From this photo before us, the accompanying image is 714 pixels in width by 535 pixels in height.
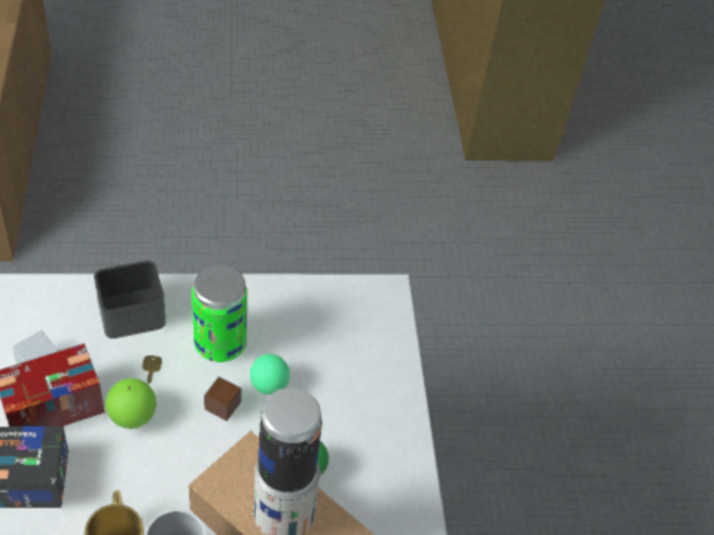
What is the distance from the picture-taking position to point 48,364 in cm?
137.2

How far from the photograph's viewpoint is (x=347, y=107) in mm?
2865

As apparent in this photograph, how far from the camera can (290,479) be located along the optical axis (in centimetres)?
114.1

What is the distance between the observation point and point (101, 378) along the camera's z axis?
1.45 metres

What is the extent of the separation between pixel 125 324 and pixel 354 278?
36.0 centimetres

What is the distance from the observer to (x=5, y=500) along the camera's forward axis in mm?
1292

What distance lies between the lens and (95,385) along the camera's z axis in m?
1.36

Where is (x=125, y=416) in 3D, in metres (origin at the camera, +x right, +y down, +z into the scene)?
(-0.305, 0.197, 1.362)

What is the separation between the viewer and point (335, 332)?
1.55 meters

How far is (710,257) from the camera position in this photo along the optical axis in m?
2.62

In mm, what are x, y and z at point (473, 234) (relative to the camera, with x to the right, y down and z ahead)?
(284, -82, 2596)

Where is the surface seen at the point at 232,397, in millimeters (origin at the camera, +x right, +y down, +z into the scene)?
(-168, 176, 1409)

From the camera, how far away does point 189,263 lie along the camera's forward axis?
2449mm
